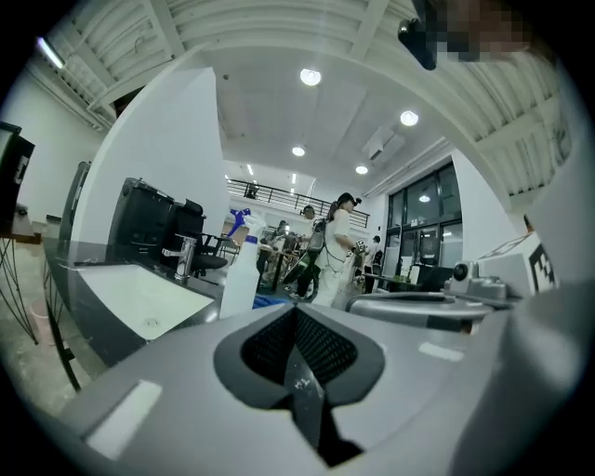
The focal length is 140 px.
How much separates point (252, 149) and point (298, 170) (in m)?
2.526

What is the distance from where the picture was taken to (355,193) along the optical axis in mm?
6718

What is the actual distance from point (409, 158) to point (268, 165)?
633.5 cm

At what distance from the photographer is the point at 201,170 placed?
226.2 centimetres

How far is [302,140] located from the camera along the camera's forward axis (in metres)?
5.115

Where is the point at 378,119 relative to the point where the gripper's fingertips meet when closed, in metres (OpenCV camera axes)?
(2.636, -3.874, 3.249)

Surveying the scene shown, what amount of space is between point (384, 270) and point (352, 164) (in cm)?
473.1

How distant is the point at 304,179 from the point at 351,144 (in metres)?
3.030

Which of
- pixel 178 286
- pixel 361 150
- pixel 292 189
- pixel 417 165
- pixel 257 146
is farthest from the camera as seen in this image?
pixel 292 189

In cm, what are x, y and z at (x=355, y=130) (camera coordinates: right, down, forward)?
(207.6, -379.3, 406.5)

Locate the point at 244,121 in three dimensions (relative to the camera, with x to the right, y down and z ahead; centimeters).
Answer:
(-216.1, -474.3, 456.5)

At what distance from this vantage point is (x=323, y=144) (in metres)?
5.049

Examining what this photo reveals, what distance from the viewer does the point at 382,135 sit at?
3625 mm

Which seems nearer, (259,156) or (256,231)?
(256,231)

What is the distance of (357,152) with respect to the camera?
16.119 feet

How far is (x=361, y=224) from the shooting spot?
6.438 m

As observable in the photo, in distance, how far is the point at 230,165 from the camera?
7179mm

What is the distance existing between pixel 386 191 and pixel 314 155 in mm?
3549

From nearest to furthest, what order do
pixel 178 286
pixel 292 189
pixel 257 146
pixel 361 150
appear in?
pixel 178 286 < pixel 361 150 < pixel 257 146 < pixel 292 189

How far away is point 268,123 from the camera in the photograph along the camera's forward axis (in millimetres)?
4552

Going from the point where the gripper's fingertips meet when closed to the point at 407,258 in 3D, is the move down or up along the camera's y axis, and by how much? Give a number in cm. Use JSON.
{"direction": "down", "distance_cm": 69.0}

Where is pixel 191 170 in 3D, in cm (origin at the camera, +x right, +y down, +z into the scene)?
(-181.9, -114.8, 194.1)

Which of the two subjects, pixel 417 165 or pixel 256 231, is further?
pixel 417 165

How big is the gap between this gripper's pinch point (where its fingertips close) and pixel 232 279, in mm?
247

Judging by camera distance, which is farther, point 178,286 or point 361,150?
point 361,150

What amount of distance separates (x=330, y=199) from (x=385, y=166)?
9.442 feet

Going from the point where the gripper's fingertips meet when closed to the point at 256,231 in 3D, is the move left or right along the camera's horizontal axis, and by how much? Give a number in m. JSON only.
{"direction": "left", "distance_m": 0.107}
